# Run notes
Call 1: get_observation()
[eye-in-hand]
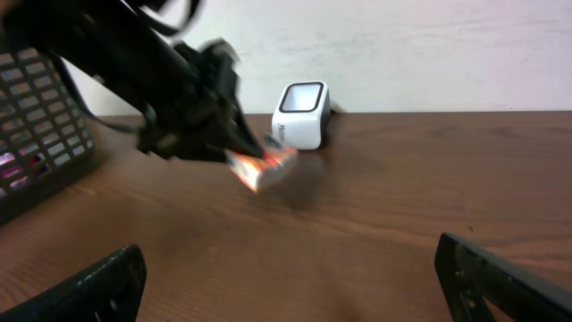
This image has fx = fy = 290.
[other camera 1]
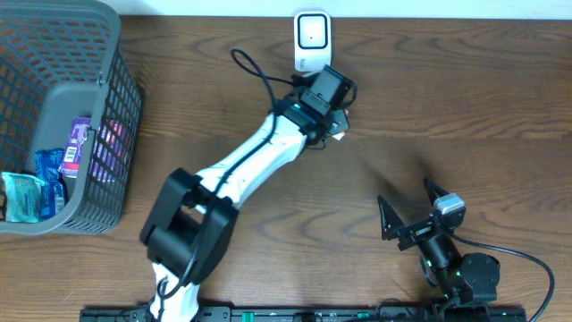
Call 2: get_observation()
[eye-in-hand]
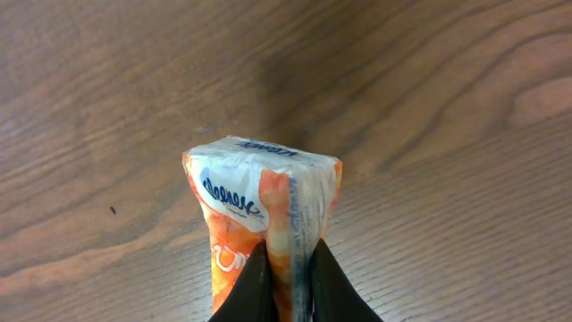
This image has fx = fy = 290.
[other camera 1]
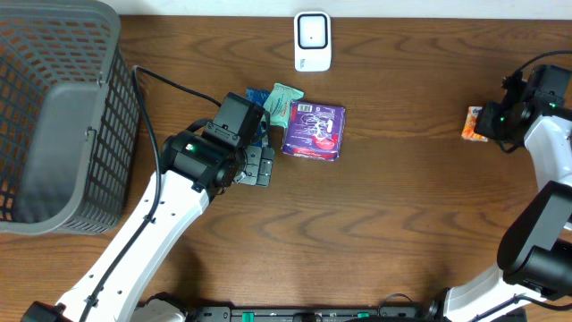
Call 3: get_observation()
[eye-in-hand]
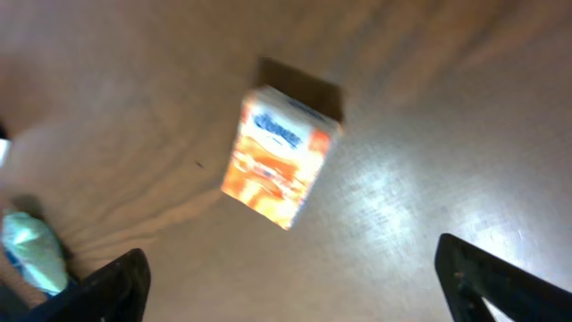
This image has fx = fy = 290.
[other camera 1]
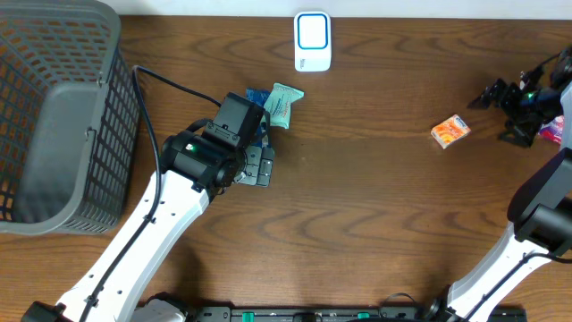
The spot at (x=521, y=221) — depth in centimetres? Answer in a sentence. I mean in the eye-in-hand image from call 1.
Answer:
The spot at (x=521, y=221) sits about 30.1 cm away.
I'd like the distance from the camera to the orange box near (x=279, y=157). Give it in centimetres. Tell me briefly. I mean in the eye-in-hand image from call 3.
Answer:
Looks like 16.6 cm.
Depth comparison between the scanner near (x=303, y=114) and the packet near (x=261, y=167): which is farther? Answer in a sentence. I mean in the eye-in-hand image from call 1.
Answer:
My answer is the scanner.
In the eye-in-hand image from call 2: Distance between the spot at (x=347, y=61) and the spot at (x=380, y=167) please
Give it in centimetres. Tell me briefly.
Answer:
Just about 6.7 cm.
